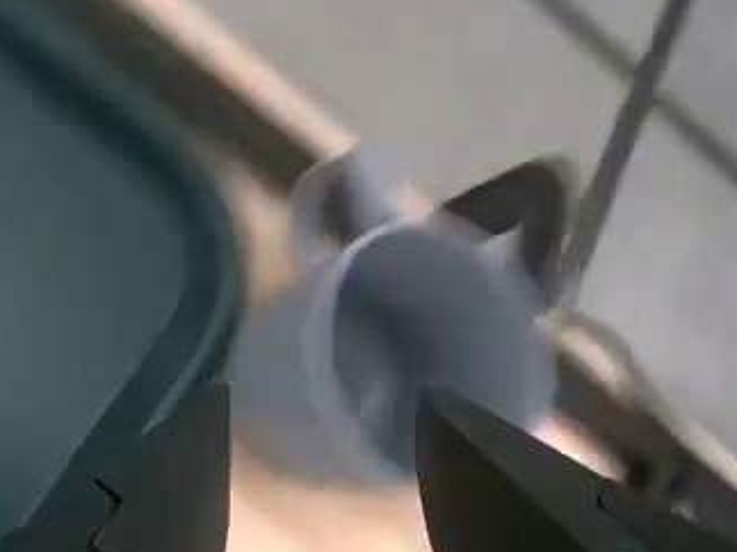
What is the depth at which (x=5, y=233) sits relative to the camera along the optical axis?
9.69 inches

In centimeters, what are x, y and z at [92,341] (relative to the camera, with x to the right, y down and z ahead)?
(-9.9, 2.3, 25.4)

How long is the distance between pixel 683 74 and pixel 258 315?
1920 millimetres

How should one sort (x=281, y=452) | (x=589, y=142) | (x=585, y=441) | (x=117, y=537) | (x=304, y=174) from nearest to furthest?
(x=117, y=537) → (x=281, y=452) → (x=304, y=174) → (x=585, y=441) → (x=589, y=142)

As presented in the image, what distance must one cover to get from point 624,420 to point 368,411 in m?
0.147

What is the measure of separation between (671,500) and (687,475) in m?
0.019

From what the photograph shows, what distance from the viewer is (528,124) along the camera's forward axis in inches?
62.95

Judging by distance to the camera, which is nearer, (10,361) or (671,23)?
(10,361)

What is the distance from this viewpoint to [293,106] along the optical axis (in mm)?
310

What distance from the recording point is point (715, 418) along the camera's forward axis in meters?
1.700

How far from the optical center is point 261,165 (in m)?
0.295

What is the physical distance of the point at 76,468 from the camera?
0.238 m

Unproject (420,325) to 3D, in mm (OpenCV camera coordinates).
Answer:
(18, 18, 282)

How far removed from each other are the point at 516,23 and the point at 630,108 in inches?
13.83

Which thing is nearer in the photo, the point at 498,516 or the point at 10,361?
the point at 498,516

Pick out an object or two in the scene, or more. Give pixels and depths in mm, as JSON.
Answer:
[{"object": "pale mug", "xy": [400, 336], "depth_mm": 287}]

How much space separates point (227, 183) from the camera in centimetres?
28.7

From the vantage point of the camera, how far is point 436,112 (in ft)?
4.808
